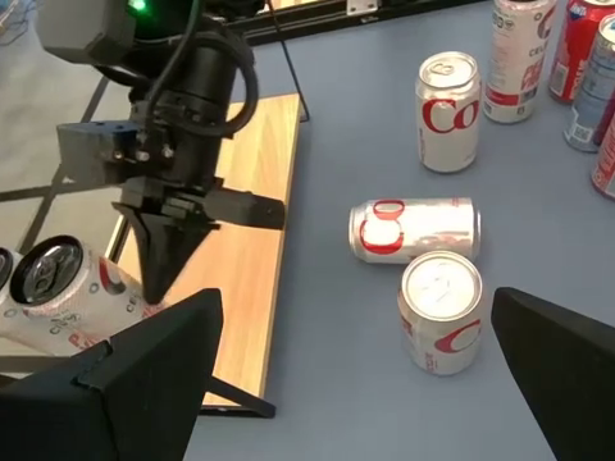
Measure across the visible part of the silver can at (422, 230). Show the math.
Physical size ≈ 12.3 cm
Endpoints: (348, 232), (480, 229)
Size in pixels = √((480 - 348)² + (232 - 229)²) = 132 px
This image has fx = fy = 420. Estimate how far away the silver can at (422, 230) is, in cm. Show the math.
Distance = focal length × physical size / size in pixels = 420 × 12.3 / 132 = 39.1 cm
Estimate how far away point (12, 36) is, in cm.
298.8
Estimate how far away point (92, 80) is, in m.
2.359
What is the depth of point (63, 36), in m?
0.233
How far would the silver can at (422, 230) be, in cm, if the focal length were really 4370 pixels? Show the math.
Distance = focal length × physical size / size in pixels = 4370 × 12.3 / 132 = 407.2 cm
